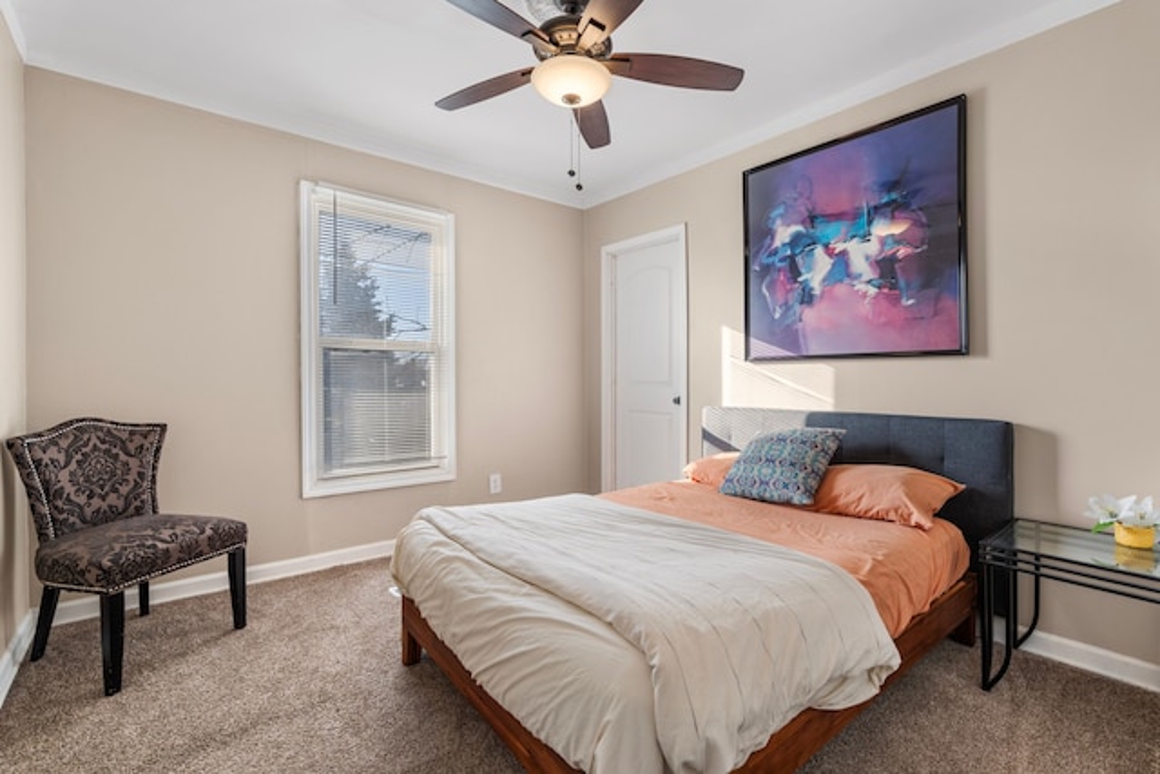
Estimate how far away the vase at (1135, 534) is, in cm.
185.3
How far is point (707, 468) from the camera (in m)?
2.951
